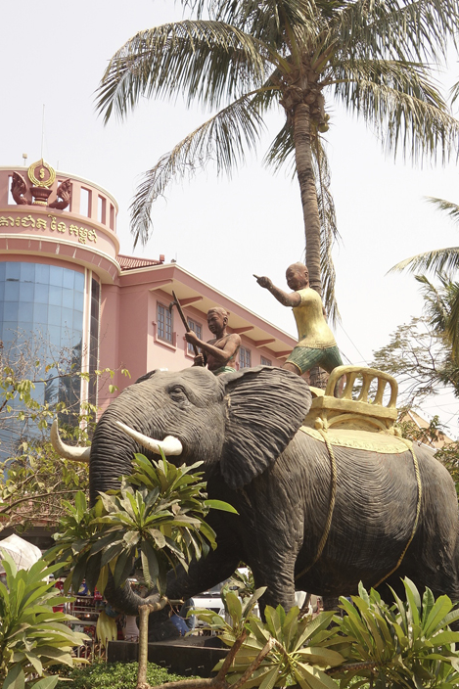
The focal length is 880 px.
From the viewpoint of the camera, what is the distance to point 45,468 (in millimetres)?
9634

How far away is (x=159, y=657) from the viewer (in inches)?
285

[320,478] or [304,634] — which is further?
[320,478]

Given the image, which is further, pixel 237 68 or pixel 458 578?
pixel 237 68

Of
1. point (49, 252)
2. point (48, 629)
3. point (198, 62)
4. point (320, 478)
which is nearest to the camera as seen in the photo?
point (48, 629)

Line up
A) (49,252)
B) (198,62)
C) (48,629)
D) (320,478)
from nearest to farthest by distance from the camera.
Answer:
(48,629) < (320,478) < (198,62) < (49,252)

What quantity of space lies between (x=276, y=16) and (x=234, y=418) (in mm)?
7687

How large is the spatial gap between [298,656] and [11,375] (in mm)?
9695

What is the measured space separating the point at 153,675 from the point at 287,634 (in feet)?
9.89

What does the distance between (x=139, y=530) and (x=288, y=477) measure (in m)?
2.35

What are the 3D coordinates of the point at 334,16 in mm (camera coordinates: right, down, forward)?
(1482, -4646, 12591)

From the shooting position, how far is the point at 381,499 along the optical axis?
21.7ft

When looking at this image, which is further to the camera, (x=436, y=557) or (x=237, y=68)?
(x=237, y=68)

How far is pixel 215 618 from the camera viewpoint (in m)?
4.21

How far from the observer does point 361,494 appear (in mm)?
6525

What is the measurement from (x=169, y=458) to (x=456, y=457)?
34.6 feet

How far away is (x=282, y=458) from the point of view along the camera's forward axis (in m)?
6.18

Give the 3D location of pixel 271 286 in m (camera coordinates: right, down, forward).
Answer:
(0.33, -0.46, 6.97)

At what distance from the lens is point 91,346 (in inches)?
972

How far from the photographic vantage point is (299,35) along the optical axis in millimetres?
11941

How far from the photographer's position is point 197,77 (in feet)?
40.0

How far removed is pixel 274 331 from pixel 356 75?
65.1ft

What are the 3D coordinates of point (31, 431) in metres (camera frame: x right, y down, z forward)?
(-5.05, 2.22, 22.40)
